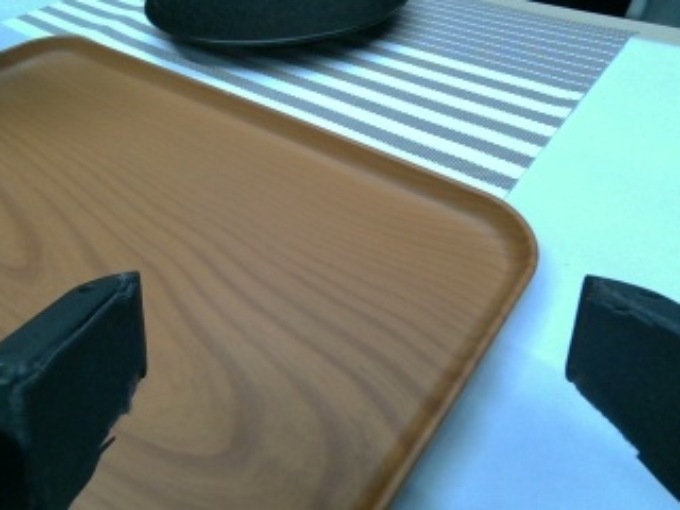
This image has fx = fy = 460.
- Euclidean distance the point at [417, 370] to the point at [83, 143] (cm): 22.1
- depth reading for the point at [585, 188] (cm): 22.7
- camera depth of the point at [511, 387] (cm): 15.7
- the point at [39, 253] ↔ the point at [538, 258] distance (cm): 20.8
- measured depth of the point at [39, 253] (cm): 19.4
